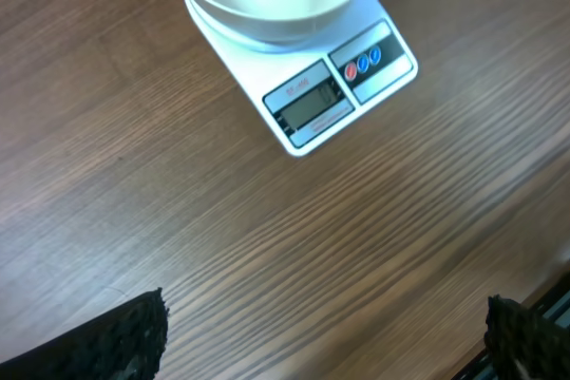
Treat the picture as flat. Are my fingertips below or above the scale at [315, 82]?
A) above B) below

B

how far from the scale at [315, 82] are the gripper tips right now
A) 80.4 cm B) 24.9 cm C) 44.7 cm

B

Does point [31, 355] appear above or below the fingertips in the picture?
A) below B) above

A

